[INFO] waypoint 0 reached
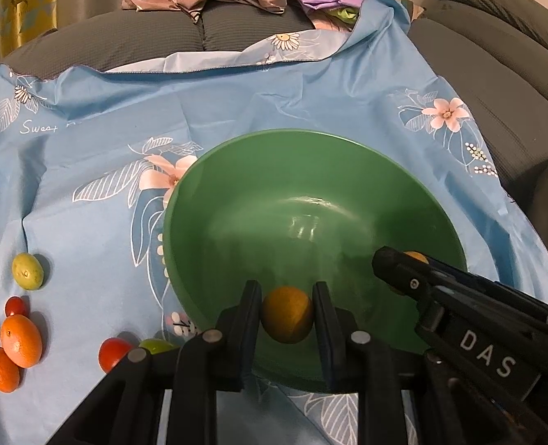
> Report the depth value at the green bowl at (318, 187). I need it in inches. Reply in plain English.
Roughly 9.8 inches from the viewpoint.
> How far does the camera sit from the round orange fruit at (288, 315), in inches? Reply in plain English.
That's 4.1 inches.
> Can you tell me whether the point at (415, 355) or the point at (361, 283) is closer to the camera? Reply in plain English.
Going with the point at (415, 355).
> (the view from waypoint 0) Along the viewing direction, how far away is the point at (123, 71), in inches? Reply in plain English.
Somewhere near 13.4 inches.
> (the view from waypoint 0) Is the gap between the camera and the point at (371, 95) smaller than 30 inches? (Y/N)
Y
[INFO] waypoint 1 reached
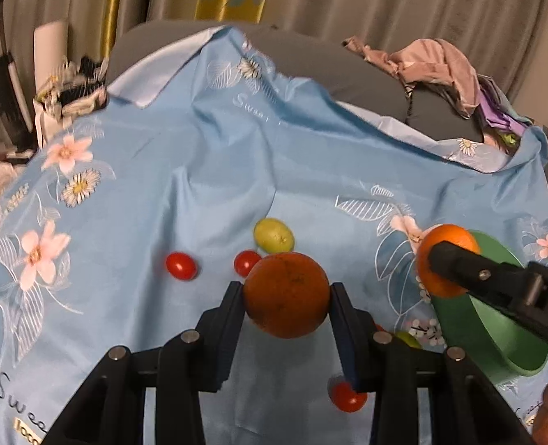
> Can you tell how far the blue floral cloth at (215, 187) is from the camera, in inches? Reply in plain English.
The blue floral cloth at (215, 187) sits about 11.0 inches away.
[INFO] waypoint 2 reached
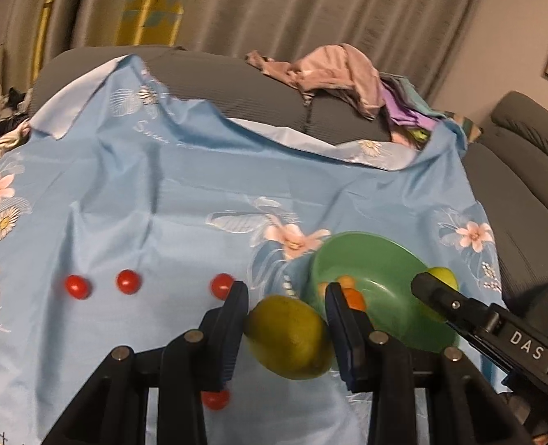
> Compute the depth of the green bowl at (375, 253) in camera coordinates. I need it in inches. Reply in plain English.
13.3 inches, roughly.
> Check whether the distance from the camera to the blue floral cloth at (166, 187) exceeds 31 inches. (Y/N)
N
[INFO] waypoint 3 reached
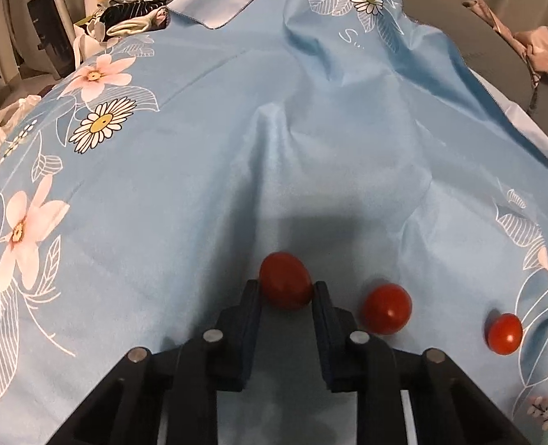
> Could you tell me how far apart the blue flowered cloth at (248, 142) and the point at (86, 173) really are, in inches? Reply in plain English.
Estimated: 4.9 inches.
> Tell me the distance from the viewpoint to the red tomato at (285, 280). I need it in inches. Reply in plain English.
4.5 inches or so.
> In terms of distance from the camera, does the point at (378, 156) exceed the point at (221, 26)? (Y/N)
N
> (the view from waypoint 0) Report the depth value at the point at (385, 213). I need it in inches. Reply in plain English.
Maybe 8.9 inches.
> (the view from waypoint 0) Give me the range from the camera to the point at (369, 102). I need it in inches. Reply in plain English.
Somewhere near 19.3 inches.
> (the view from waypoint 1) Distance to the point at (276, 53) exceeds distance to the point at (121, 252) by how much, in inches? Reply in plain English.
Around 8.9 inches, I think.
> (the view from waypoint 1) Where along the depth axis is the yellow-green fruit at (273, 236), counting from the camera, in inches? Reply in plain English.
Roughly 9.9 inches.
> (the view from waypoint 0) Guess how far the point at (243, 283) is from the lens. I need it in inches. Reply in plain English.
7.6 inches.
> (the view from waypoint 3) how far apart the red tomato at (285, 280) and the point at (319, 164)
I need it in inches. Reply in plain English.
~2.8 inches
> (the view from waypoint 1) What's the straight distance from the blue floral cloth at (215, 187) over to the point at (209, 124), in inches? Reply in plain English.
roughly 8.0 inches
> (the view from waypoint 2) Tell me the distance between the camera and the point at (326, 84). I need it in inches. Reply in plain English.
I'd estimate 22.1 inches.
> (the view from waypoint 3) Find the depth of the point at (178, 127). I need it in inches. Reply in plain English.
The point at (178, 127) sits about 7.0 inches away.
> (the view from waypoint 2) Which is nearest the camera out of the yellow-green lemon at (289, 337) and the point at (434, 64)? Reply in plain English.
The yellow-green lemon at (289, 337) is closest.
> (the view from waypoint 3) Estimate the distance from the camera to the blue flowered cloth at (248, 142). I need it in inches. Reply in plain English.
The blue flowered cloth at (248, 142) sits about 5.3 inches away.
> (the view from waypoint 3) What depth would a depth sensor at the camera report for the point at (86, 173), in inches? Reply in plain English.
Roughly 5.7 inches from the viewpoint.
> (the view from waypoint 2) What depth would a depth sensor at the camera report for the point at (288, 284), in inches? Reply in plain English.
About 11.0 inches.
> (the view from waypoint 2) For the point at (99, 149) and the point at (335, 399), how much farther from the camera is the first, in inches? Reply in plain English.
8.6 inches, approximately.
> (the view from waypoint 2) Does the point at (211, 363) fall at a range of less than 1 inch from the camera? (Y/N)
N
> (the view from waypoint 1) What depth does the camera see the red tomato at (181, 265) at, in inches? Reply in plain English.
Roughly 8.4 inches.
